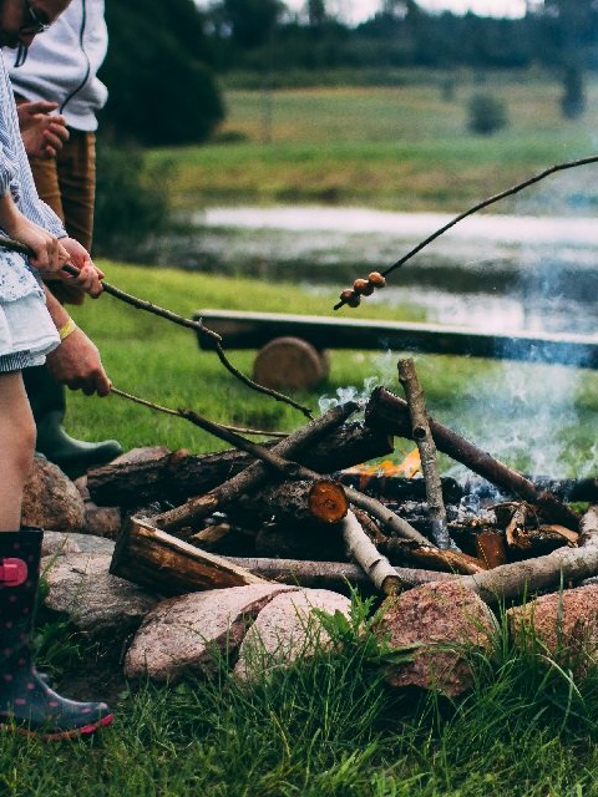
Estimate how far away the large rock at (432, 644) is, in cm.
278.1
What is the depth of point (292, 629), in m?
2.834
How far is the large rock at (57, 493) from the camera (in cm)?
385.2
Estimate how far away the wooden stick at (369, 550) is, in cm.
326.4
